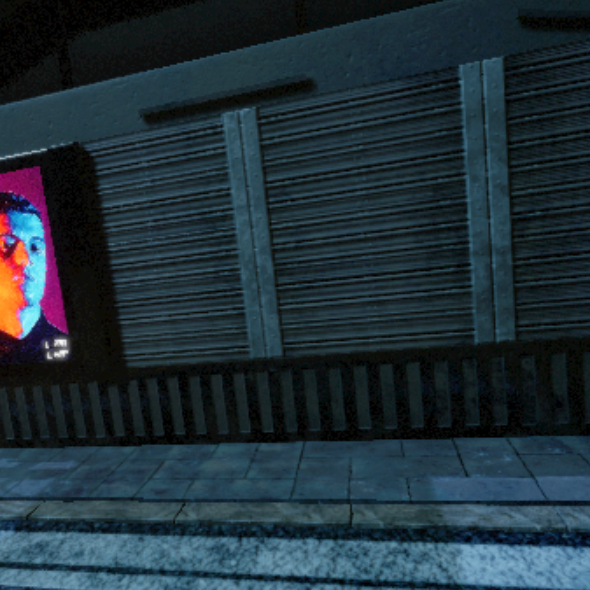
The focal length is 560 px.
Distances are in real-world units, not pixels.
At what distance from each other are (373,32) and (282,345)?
266 cm

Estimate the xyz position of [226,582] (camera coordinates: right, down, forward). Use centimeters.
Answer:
(-41, 169, 316)

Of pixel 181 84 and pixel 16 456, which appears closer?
pixel 181 84

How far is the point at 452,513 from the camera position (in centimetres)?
382

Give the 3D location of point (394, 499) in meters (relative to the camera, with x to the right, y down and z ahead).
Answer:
(0.66, 1.43, 3.99)

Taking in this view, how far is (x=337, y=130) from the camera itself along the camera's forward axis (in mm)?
4863

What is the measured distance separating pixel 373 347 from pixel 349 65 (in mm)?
2340

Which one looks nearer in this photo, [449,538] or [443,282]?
[449,538]

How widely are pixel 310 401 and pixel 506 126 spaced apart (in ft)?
8.87

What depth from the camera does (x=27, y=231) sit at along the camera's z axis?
5.31 meters

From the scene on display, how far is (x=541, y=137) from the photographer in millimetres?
4729

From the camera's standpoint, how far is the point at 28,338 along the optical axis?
17.9 ft

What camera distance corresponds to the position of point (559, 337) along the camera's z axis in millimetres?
4881

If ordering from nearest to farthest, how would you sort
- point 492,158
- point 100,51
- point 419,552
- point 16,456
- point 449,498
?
1. point 419,552
2. point 449,498
3. point 492,158
4. point 16,456
5. point 100,51

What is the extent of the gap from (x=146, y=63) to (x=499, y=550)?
19.1ft

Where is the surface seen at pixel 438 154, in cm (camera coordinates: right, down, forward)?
(108, -109, 481)

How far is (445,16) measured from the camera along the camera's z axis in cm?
475

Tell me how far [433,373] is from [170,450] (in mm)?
2485

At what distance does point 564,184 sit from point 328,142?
5.91 feet

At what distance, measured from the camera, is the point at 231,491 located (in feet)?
13.9

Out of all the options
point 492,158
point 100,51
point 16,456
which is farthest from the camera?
point 100,51

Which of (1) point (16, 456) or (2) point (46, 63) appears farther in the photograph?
(2) point (46, 63)

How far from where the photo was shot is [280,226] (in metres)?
5.00
